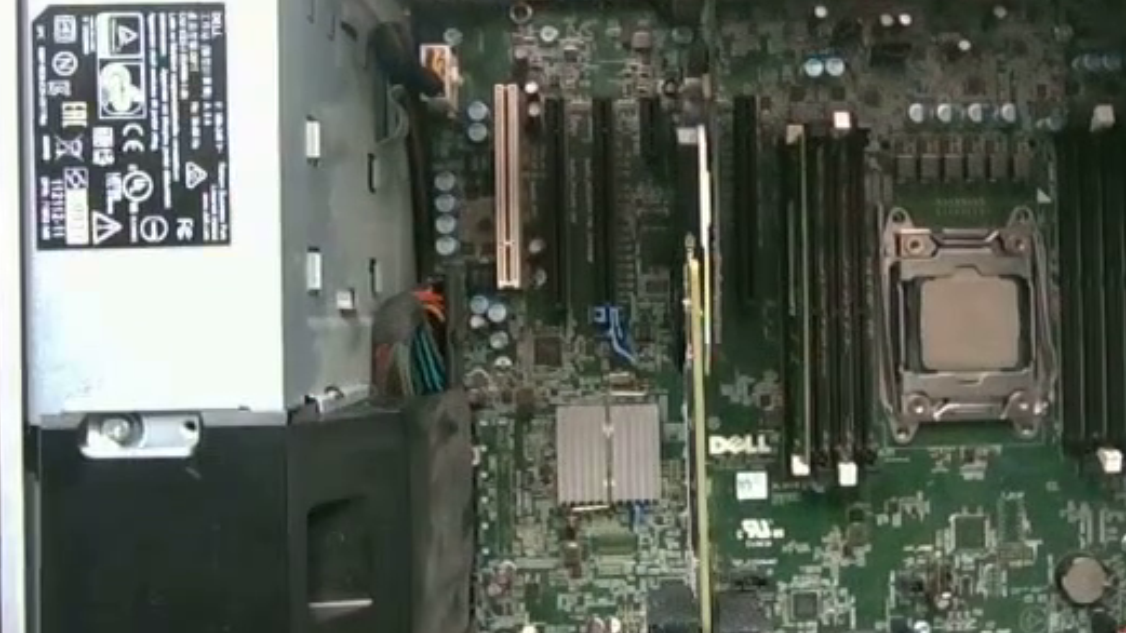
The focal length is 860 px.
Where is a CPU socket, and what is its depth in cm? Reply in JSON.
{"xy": [967, 355], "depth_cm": 37.0}
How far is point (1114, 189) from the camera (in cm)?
38.0
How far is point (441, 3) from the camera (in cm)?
36.7
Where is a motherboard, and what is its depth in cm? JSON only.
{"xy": [919, 452], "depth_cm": 37.7}
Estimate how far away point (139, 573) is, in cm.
22.0
